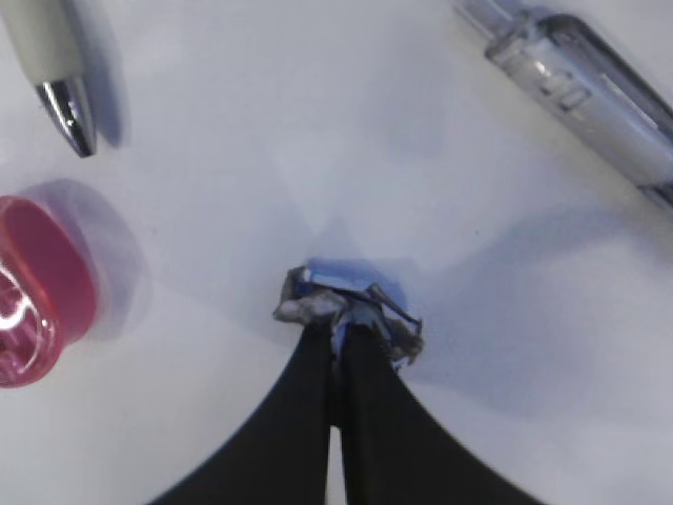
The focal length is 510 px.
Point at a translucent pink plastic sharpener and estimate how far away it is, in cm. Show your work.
Pixel: (47, 294)
Edges: (48, 216), (48, 371)
Apparent size = 371 − 216 = 155 px
True size ≈ 3.5 cm
Distance = focal length × true size ÷ apparent size = 510 × 3.5 ÷ 155 = 11.5 cm
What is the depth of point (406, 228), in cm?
11.9
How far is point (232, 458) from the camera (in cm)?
6.9
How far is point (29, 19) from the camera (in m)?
0.099
